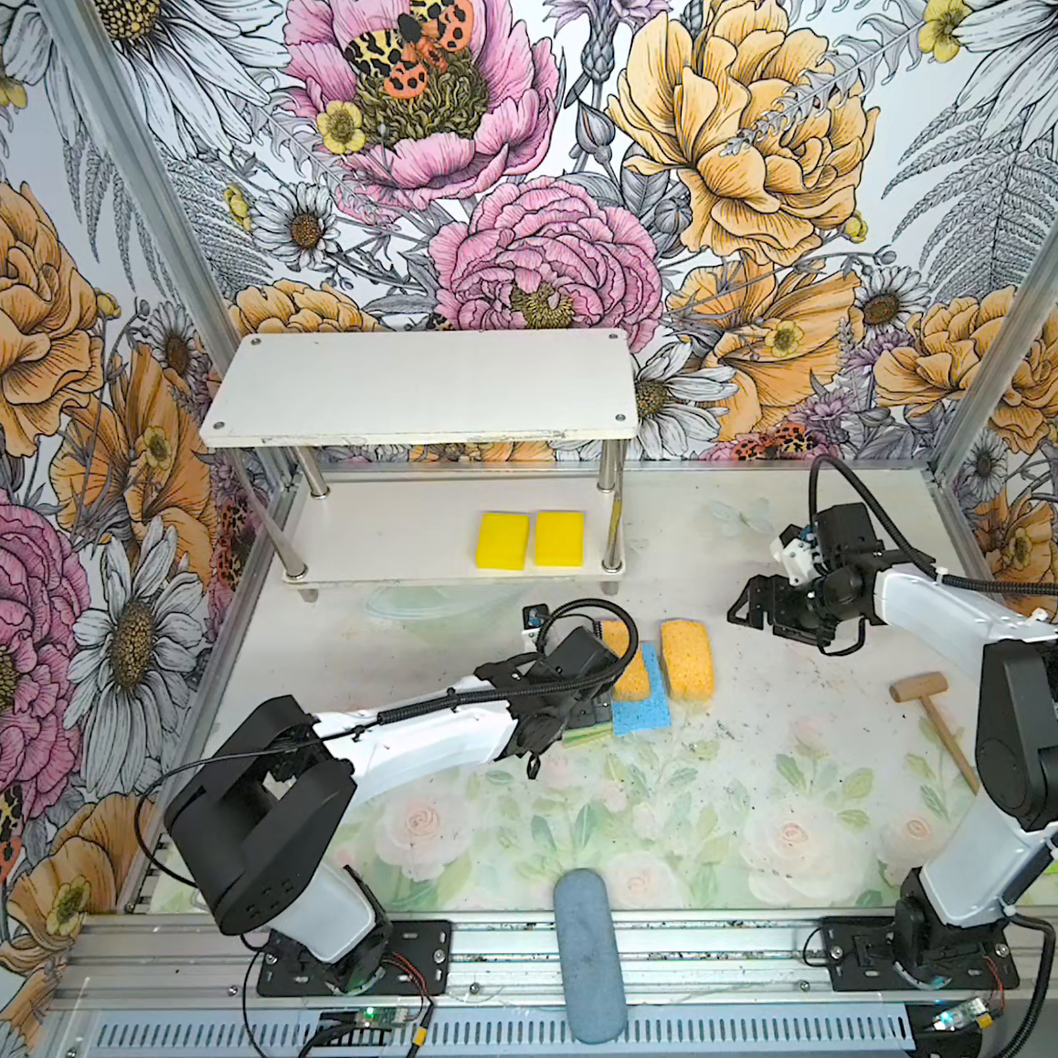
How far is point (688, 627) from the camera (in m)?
0.997
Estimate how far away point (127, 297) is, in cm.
88.2
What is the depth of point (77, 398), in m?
0.774
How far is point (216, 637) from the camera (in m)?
1.072
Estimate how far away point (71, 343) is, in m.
0.770
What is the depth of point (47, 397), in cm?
73.5
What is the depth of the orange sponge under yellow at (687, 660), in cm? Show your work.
Physical span ~ 12.6 cm
Edge pixels: (682, 616), (692, 704)
Apparent span = sqrt((692 - 682)**2 + (704 - 616)**2) = 89 px
Focal length ~ 690 px
Depth = focal length * physical span / apparent span = 690 * 12.6 / 89 = 97.7 cm
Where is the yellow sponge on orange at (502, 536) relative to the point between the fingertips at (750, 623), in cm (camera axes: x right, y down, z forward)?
-35.3, -11.9, 8.6
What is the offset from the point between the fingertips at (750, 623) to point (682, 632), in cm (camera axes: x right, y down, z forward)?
-9.0, 1.8, 3.5
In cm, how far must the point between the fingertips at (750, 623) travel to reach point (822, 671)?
13.3
